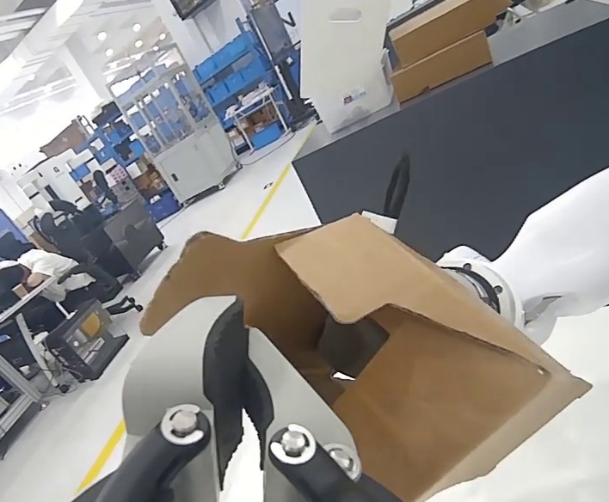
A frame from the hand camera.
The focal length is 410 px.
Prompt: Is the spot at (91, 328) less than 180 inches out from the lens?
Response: yep

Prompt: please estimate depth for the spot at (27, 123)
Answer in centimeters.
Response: Around 730.2 centimeters.

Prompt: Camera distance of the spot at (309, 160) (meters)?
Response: Roughly 1.161 meters.

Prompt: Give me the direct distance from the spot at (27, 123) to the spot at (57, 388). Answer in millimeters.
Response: 6550 millimeters

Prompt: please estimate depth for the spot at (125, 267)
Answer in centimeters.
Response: I'd estimate 429.8 centimeters.

